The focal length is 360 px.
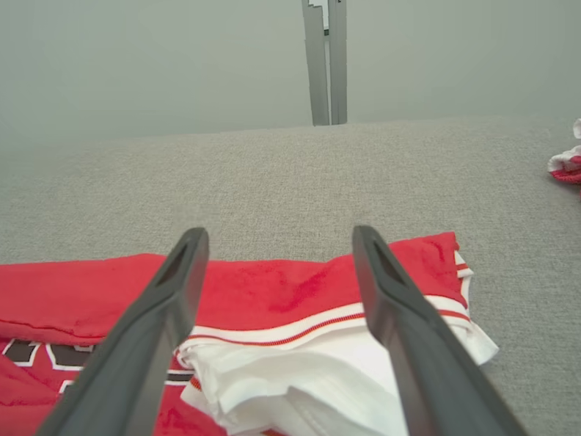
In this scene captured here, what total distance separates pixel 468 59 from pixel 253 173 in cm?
54.2

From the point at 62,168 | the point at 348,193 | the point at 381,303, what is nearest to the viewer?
the point at 381,303

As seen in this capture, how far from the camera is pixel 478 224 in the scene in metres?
0.273

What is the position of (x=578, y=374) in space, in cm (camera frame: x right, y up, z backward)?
(14.4, -7.8, -18.7)

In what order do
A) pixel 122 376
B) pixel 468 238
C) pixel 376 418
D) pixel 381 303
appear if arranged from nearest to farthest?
pixel 122 376, pixel 381 303, pixel 376 418, pixel 468 238

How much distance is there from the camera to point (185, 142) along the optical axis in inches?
18.27

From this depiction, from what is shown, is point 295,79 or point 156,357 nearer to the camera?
point 156,357

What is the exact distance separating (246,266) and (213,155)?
209 mm

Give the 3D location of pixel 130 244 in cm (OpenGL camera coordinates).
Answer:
(-13.4, -2.2, -29.3)

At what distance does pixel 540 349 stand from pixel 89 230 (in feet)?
1.117

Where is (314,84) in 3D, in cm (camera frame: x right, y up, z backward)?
(4.7, 27.2, -73.4)

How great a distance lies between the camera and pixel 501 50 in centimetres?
66.1

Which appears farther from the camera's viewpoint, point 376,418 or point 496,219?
point 496,219

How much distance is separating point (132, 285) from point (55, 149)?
39.3cm

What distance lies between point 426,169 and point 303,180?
0.113 meters

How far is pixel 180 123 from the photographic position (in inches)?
31.83

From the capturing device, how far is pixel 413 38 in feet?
2.180

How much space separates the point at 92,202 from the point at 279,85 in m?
0.495

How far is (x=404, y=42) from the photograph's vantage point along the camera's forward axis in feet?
2.195

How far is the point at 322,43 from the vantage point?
26.96 inches

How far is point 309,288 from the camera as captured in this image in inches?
8.77

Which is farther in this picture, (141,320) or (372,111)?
(372,111)

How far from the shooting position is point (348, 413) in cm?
13.5
